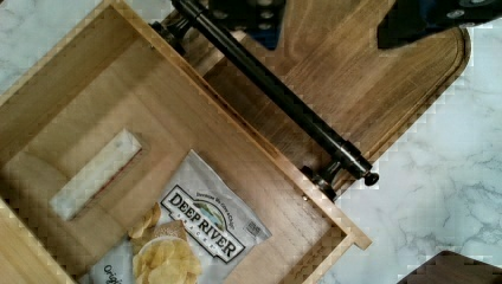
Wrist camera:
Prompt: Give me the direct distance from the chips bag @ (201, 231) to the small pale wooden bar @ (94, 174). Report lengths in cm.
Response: 13.5 cm

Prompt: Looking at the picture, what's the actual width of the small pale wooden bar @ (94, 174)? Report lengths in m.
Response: 0.028 m

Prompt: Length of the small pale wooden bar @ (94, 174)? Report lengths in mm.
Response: 119 mm

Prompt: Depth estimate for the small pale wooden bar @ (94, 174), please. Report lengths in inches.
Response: 15.9 in

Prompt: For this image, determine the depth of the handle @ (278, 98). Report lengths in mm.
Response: 382 mm

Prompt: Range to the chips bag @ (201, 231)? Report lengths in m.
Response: 0.387 m

